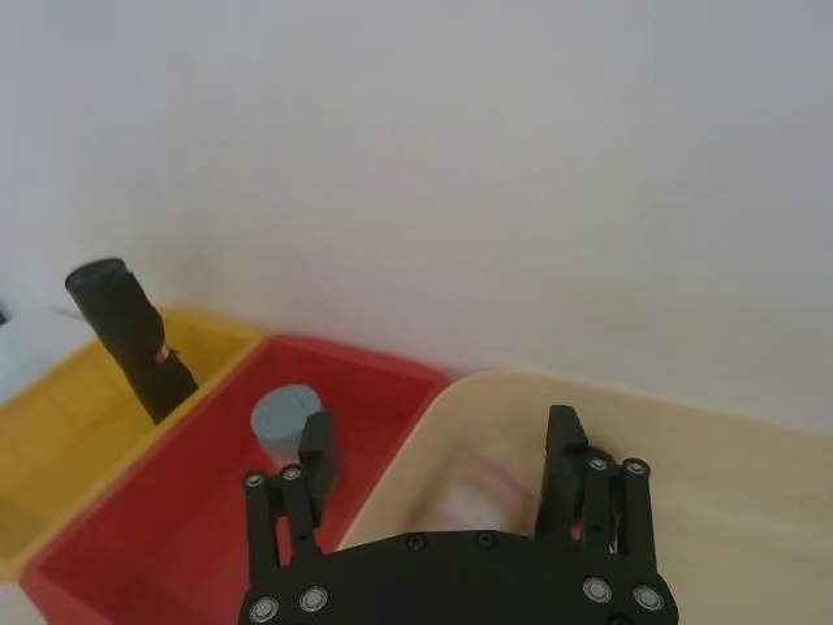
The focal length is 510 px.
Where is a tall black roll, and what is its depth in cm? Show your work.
Pixel: (108, 293)
Edges: (110, 351), (161, 317)
Size in pixels = √((161 - 110)² + (351 - 317)²) = 61 px
Physical size ≈ 4.8 cm
Distance from the camera = focal length · physical size / size in pixels = 510 · 4.8 / 61 = 40.1 cm
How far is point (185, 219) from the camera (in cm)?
45.0
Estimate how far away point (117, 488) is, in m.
0.342
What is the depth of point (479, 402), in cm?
37.4
